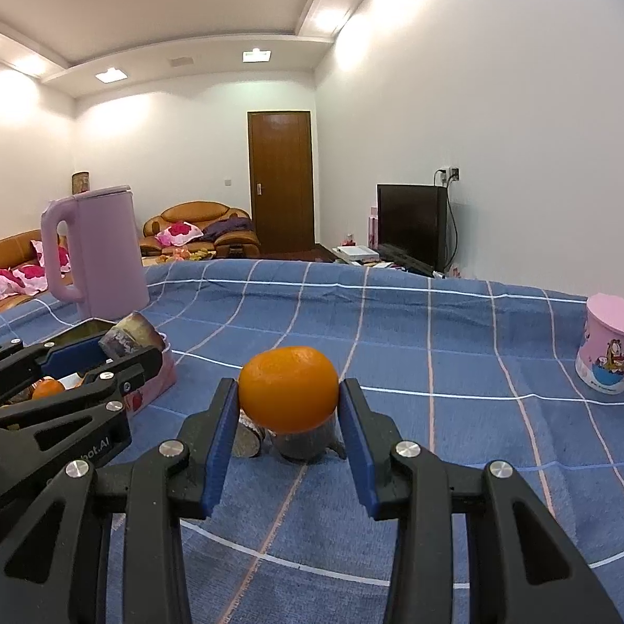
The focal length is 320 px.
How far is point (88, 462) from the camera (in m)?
0.07
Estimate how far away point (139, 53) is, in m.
2.61
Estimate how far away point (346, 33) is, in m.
2.42
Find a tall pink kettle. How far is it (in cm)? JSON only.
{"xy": [109, 286], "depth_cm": 46.9}
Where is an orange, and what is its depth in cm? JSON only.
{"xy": [286, 386], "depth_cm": 11.0}
